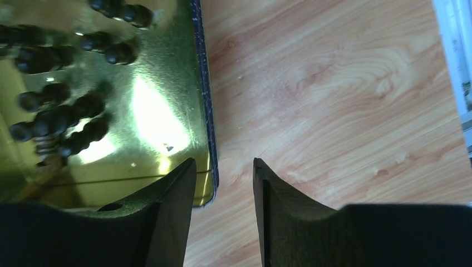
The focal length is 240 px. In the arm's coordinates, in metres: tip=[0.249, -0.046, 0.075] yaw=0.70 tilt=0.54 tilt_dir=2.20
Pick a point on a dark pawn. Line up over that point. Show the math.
Dark pawn: pixel (53, 95)
Going straight down, the gripper lands at: (224, 132)
Gap right in the picture ≈ -0.125 m
Gap up in the picture ≈ 0.036 m
Picture right, in the arm's axes = (cos(yaw), sin(yaw)) = (cos(0.70), sin(0.70)) = (0.765, 0.644)
Picture up, in the arm's axes = (-sin(yaw), cos(yaw)) = (-0.644, 0.765)
Move = gap right × picture right + gap up × picture up = -0.125 × (0.765, 0.644) + 0.036 × (-0.644, 0.765) = (-0.119, -0.053) m
New position = tip + move = (0.249, -0.046) + (-0.119, -0.053) = (0.130, -0.099) m
Length of the move = √((-0.119)² + (-0.053)²) = 0.130 m
Lined up to begin with (within 0.02 m)? 0.130 ≥ 0.02, so no
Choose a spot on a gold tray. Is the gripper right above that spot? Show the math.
Gold tray: pixel (158, 136)
Going straight down, the gripper lands at: (224, 132)
Gap right in the picture ≈ -0.057 m
Gap up in the picture ≈ -0.002 m
Picture right, in the arm's axes = (cos(yaw), sin(yaw)) = (cos(0.70), sin(0.70)) = (0.765, 0.644)
Picture up, in the arm's axes = (-sin(yaw), cos(yaw)) = (-0.644, 0.765)
Move = gap right × picture right + gap up × picture up = -0.057 × (0.765, 0.644) + (-0.002) × (-0.644, 0.765) = (-0.042, -0.038) m
New position = tip + move = (0.249, -0.046) + (-0.042, -0.038) = (0.207, -0.084) m
Length of the move = √((-0.042)² + (-0.038)²) = 0.057 m
Lined up (within 0.02 m)? 0.057 ≥ 0.02, so no
